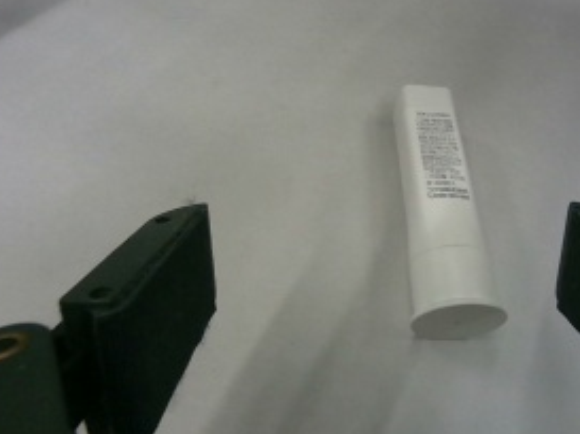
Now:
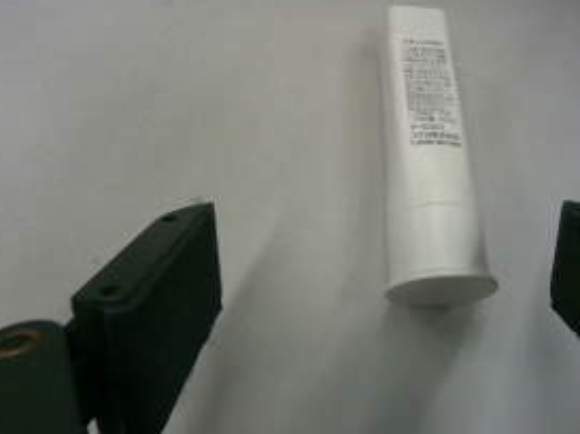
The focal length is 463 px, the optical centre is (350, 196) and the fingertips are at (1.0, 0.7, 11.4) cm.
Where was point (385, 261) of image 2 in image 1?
[409, 297]
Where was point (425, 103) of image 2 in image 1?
[438, 163]
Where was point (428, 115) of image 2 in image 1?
[440, 174]
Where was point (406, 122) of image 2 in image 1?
[423, 179]
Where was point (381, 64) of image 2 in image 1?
[396, 133]
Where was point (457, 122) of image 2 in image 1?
[466, 179]
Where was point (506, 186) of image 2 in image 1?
[509, 234]
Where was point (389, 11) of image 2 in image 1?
[404, 89]
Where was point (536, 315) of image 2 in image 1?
[542, 344]
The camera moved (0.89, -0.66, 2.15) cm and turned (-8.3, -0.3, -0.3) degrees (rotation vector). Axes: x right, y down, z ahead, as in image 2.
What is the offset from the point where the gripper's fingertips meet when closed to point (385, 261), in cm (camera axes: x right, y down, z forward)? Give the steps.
Same point in image 1: (409, 297)
Lens distortion: small
With the camera's turn undone = (409, 297) rotated by (8.3, 0.3, 0.3) degrees = (410, 229)
Parallax in y = 229 - 261 = -32 px
Pixels from centre = 229 - 196 = 33 px
Depth = (focal length * move down - pixels from centre * move ahead) / parallax = (463 * (-0.66) - 33 * 2.15) / (-32) = (-305.58 - 70.95) / (-32) = -376.53 / (-32) = 11.8 cm
Right of the camera = (x - centre x) * depth / focal length = (385 - 350) * 11.8 / 463 = 0.9 cm
Down from the camera = (y - centre y) * depth / focal length = (261 - 196) * 11.8 / 463 = 1.7 cm
From the fingertips = (right, down, depth) - fingertips = (0.9, 1.7, 11.8) - (1.0, 0.7, 11.4) = (-0.1, 1.0, 0.4) cm
If I closed now, would that point be between the fingertips? maybe
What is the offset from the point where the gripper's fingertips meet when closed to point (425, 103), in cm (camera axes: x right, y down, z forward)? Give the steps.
Same point in image 1: (438, 163)
Lens distortion: small
With the camera's turn undone = (438, 163) rotated by (8.3, 0.3, 0.3) degrees = (443, 95)
Parallax in x = 443 - 425 = 18 px
Pixels from centre = 443 - 350 = 93 px
Depth = (focal length * move right - pixels from centre * move ahead) / parallax = (463 * 0.89 - 93 * 2.15) / 18 = (412.07 - 199.95) / 18 = 212.12 / 18 = 11.8 cm
Right of the camera = (x - centre x) * depth / focal length = (425 - 350) * 11.8 / 463 = 1.9 cm
Down from the camera = (y - centre y) * depth / focal length = (103 - 196) * 11.8 / 463 = -2.4 cm
From the fingertips = (right, down, depth) - fingertips = (1.9, -2.4, 11.8) - (1.0, 0.7, 11.4) = (0.9, -3.1, 0.4) cm
If I closed now, would that point be between the fingertips? no
